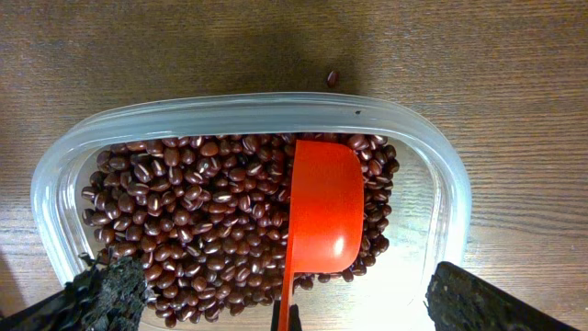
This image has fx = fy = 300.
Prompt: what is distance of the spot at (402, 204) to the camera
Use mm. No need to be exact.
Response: 189 millimeters from the camera.

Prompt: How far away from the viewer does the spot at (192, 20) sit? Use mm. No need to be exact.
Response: About 152 millimeters from the camera.

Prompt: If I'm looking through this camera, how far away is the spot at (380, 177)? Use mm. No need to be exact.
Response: I'd say 136 millimeters.

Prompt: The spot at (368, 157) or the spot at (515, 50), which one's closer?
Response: Should be the spot at (368, 157).

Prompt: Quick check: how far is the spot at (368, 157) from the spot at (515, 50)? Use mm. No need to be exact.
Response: Roughly 103 millimeters.

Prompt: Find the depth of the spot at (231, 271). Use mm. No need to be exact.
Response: About 140 millimeters.

